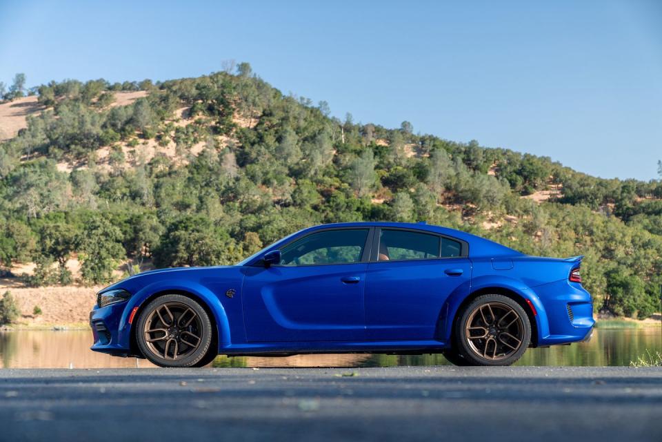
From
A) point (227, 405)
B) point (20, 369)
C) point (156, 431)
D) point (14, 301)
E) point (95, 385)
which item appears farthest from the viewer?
point (14, 301)

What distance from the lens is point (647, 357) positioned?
36.4 meters

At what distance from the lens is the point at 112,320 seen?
7.70 m

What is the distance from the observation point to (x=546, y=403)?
457 centimetres

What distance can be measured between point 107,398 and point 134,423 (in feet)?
3.39

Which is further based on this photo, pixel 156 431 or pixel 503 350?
pixel 503 350

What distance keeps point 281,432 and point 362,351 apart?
13.3 ft

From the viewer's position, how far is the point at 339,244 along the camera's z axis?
7.86m

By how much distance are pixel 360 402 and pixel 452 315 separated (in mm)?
3043

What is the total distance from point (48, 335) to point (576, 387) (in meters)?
57.7

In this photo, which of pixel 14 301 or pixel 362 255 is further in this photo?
pixel 14 301

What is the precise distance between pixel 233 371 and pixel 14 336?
55166 millimetres

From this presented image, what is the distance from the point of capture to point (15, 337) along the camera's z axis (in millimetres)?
56875

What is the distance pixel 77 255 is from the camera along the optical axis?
72.9m

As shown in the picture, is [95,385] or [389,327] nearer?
[95,385]

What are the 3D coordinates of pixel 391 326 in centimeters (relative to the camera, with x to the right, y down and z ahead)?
(55, 95, 750)

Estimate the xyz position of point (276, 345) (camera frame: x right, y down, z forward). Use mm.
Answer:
(-487, 1120, 7469)

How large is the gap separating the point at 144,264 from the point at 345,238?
69.4m

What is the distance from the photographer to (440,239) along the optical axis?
791 centimetres

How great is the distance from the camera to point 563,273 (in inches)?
304

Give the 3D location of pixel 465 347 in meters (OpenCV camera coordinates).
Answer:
(1.21, 1.13, 7.47)

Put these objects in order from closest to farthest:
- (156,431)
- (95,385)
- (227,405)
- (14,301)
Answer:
(156,431), (227,405), (95,385), (14,301)

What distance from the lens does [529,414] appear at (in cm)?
417
